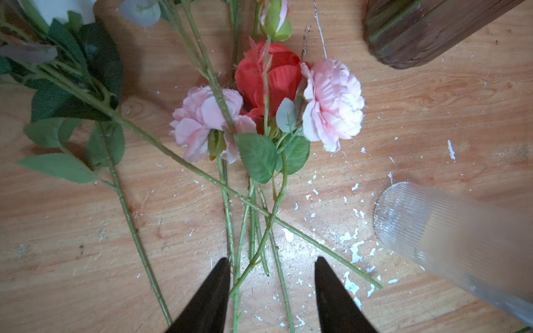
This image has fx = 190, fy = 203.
Hey, is the red rose at (284,77) off to the left of your fingertips?
(A) No
(B) Yes
Answer: A
Which sideways direction should the gripper take to stay clear of the pink bloom at (332,118)?
(A) left
(B) right
Answer: A
Based on this camera view, which vertical direction (up or down) moves the gripper toward the pink bloom at (332,118)?
(A) down
(B) up
Answer: B
